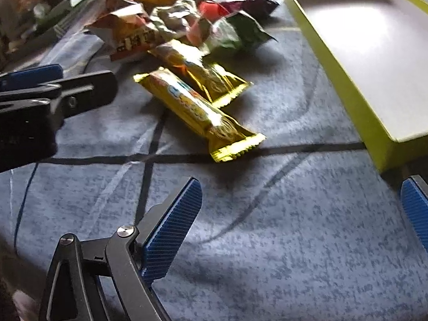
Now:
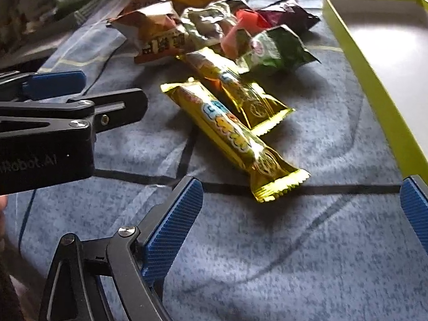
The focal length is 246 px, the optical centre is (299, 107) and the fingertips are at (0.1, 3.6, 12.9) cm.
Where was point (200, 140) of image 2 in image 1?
[169, 120]
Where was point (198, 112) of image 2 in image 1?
[166, 94]
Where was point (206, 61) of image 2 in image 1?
[173, 50]
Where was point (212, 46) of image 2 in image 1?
[179, 38]
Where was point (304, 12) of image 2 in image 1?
out of view
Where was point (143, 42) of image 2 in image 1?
[117, 41]
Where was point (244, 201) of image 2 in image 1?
[207, 167]
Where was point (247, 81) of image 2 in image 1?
[209, 63]
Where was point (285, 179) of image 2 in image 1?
[242, 142]
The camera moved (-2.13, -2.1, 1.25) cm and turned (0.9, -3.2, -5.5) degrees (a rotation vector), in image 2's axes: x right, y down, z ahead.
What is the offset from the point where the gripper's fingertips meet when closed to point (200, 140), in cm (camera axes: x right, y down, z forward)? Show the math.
Same point in image 1: (169, 120)
Lens distortion: too large to triangulate
Depth by eye ≈ 16.7 cm
Right of the camera ≈ -7.2 cm
Down from the camera ≈ 2.4 cm
Offset = (right, down, depth) − fingertips = (-7.2, 2.4, 16.7) − (0.1, 3.6, 12.9) = (-7.3, -1.2, 3.8) cm
Would the fingertips close on that exact spot? no
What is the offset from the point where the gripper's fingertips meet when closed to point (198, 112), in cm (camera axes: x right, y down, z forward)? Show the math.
Same point in image 1: (166, 94)
Lens distortion: too large to triangulate
Depth by eye ≈ 16.2 cm
Right of the camera ≈ -7.1 cm
Down from the camera ≈ 0.3 cm
Offset = (right, down, depth) − fingertips = (-7.1, 0.3, 16.2) − (0.1, 3.6, 12.9) = (-7.2, -3.3, 3.3) cm
Would the fingertips close on that exact spot? no
